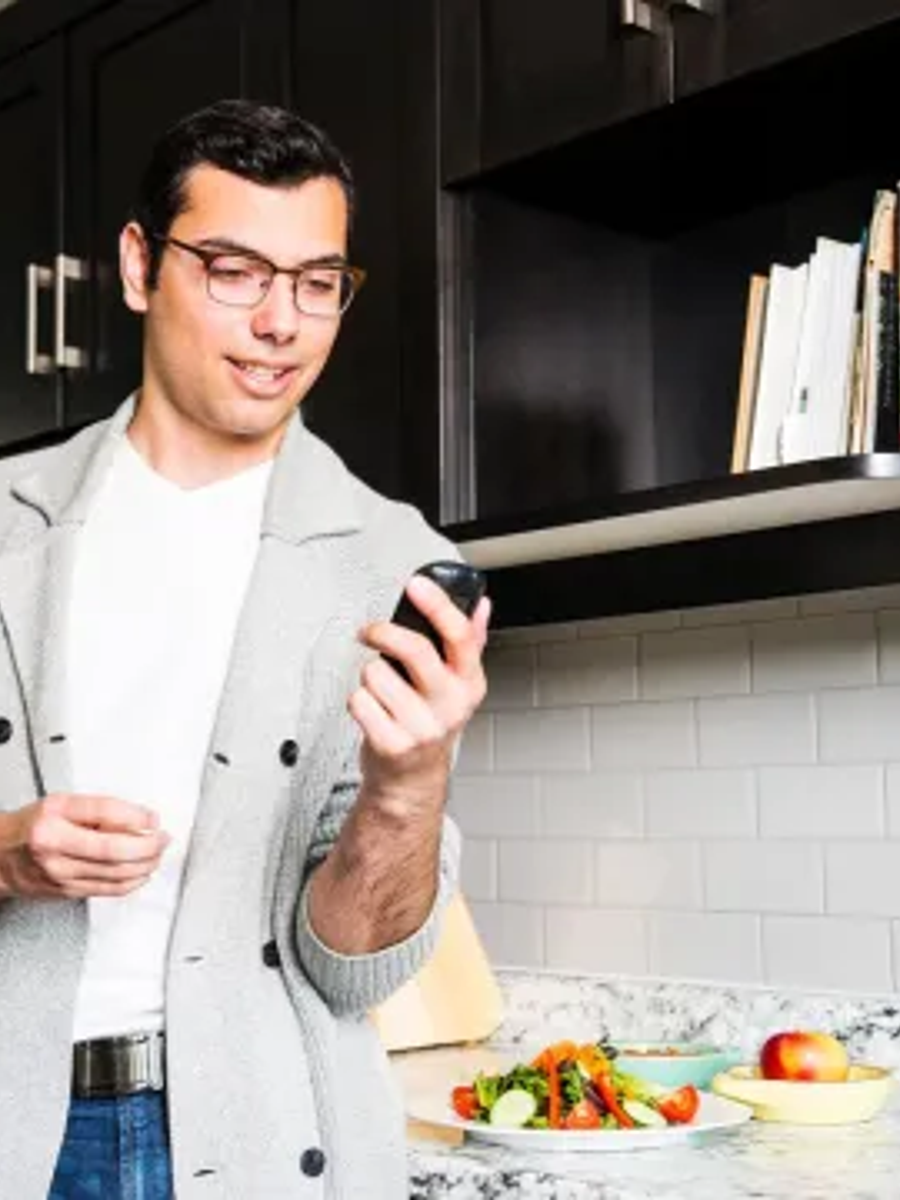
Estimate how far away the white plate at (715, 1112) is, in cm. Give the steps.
Endpoints: (399, 1090), (750, 1119)
True size ≈ 31.6 cm
Size in the image = sqrt((750 - 399)^2 + (1119 - 1090)^2) = 352 px
Focal length ≈ 1930 px
Distance = focal length * true size / size in the image = 1930 * 31.6 / 352 = 173.3 cm
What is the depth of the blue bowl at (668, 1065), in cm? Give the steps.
Endpoints: (615, 1062), (738, 1062)
True size ≈ 12.7 cm
Size in the image = 738 - 615 = 123 px
Distance = focal length * true size / size in the image = 1930 * 12.7 / 123 = 199.3 cm
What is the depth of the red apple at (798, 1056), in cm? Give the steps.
Endpoints: (758, 1056), (849, 1059)
True size ≈ 8.8 cm
Size in the image = sqrt((849 - 758)^2 + (1059 - 1056)^2) = 91 px
Distance = focal length * true size / size in the image = 1930 * 8.8 / 91 = 186.6 cm
